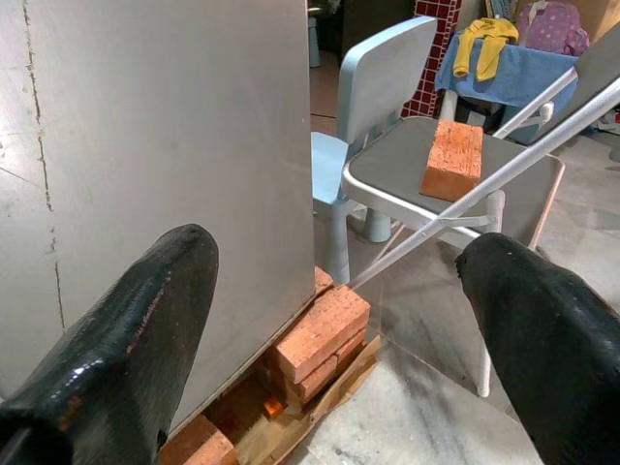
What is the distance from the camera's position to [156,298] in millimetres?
67

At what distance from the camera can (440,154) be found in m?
0.734

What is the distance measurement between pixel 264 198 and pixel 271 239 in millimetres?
78

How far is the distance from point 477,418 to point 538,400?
0.874m

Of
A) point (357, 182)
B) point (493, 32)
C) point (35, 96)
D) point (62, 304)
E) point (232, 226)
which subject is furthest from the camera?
point (493, 32)

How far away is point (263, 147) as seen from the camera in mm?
489

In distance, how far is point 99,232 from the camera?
1.173 feet

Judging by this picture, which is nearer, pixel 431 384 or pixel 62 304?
pixel 62 304

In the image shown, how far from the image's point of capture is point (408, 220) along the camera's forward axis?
72.2 centimetres

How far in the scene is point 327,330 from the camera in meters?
0.754

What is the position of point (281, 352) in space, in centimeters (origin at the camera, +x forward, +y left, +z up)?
(72.0, 5.2, -23.0)

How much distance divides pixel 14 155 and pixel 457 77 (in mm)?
1602

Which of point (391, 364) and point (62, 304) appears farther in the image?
point (391, 364)

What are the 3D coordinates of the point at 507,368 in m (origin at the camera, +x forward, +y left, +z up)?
(0.082, -0.042, -0.030)

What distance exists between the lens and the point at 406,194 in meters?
0.731

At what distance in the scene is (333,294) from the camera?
0.816m

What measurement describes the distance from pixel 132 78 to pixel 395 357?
2.623 feet

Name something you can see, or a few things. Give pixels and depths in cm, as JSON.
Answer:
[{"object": "small pale blue chair", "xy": [373, 97], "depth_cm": 77.2}]
